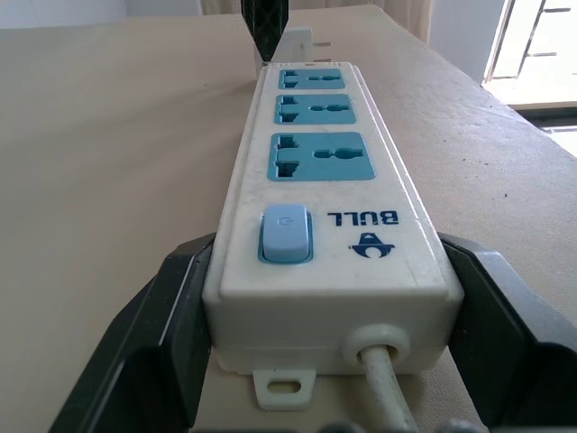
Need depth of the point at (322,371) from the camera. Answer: Somewhere near 3.6 inches.
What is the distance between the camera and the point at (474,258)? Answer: Somewhere near 3.0 inches.
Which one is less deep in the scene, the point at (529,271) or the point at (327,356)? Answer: That would be the point at (327,356).
